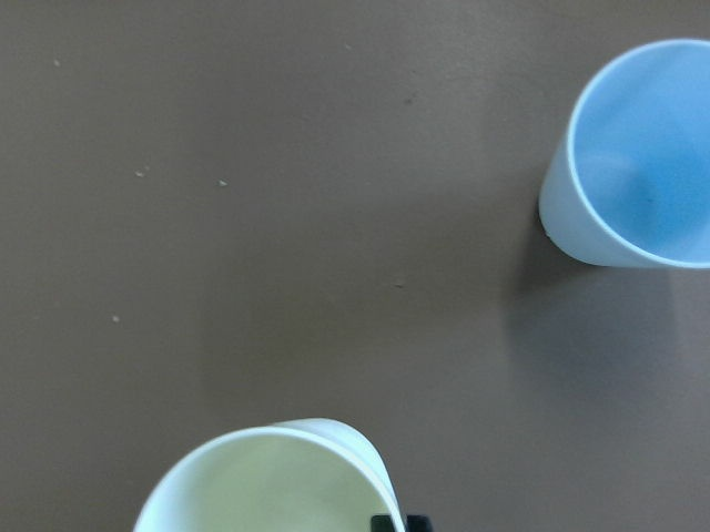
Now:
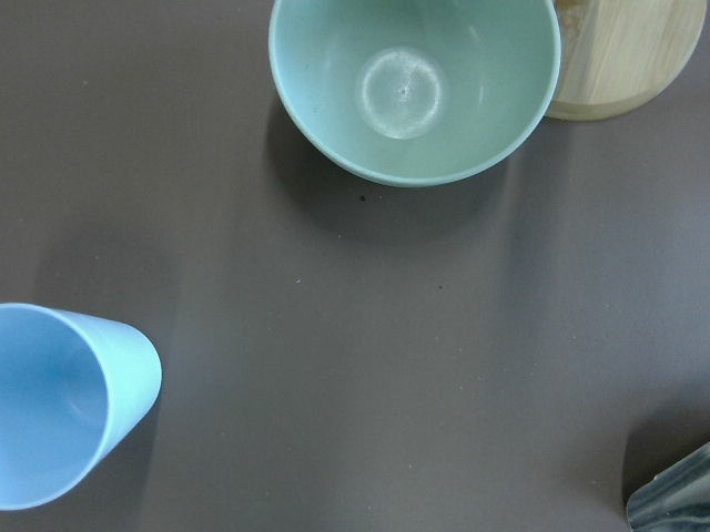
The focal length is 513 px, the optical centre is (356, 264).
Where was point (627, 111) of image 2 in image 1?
out of view
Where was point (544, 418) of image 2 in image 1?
out of view
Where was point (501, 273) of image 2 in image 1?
out of view
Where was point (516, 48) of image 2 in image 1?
out of view
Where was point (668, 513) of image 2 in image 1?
out of view
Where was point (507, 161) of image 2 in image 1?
out of view
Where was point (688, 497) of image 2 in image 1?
out of view
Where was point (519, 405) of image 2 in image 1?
out of view
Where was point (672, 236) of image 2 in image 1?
out of view
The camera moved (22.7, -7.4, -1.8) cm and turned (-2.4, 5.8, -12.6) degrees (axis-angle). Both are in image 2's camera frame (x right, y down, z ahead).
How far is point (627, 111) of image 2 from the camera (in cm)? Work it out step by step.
Same point in image 1: out of view, so can't triangulate
Estimated depth ≈ 29.4 cm
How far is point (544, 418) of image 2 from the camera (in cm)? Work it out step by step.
Same point in image 1: out of view, so can't triangulate
Estimated depth ≈ 27.8 cm
